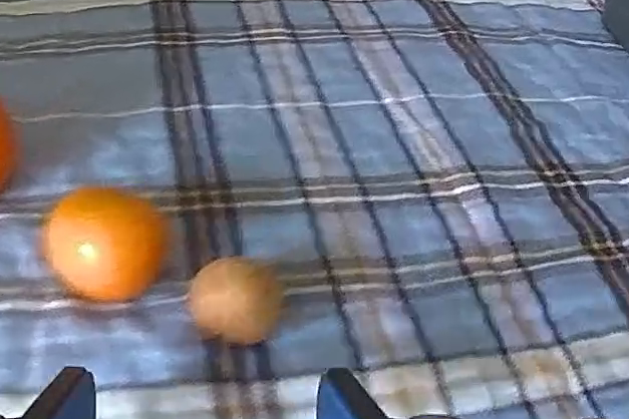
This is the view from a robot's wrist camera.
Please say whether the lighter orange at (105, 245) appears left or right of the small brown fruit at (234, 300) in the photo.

left

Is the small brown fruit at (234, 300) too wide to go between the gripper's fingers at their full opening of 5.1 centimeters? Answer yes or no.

no

